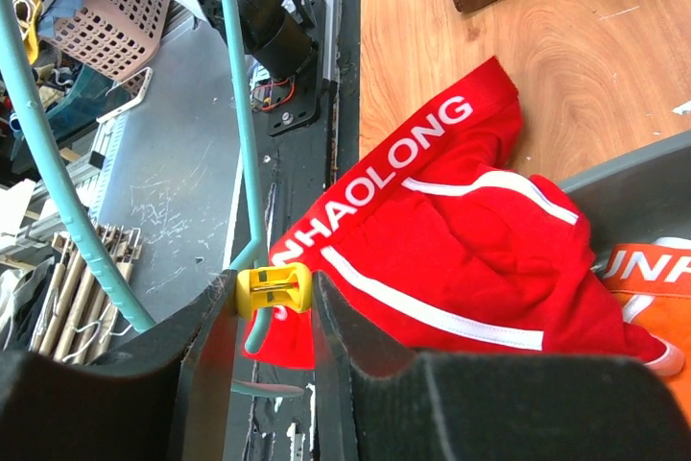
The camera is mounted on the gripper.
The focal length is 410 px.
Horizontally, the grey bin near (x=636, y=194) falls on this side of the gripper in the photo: right
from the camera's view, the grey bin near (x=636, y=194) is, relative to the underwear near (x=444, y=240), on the right.
